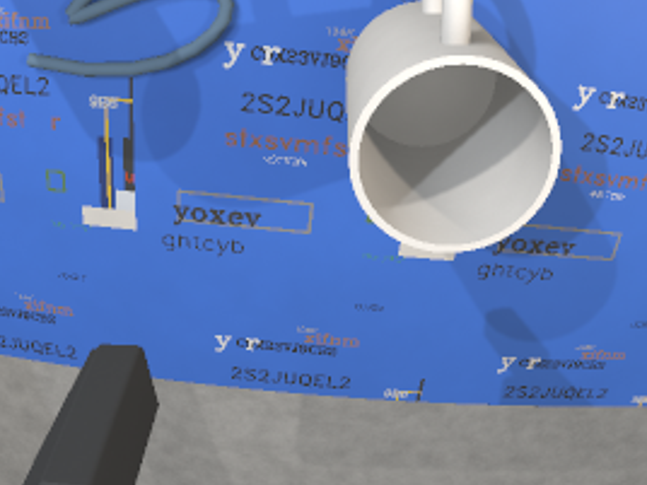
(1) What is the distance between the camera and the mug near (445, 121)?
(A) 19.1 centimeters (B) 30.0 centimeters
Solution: B
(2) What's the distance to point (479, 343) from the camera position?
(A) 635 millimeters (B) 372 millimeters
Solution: B
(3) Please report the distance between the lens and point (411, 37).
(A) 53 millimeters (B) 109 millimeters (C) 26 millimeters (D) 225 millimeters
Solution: D
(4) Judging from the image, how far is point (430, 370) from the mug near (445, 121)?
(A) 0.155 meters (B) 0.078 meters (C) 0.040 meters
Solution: A
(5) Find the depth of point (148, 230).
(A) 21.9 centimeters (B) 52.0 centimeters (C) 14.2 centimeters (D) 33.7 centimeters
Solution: D
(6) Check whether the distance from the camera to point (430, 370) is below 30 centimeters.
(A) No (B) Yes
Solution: A
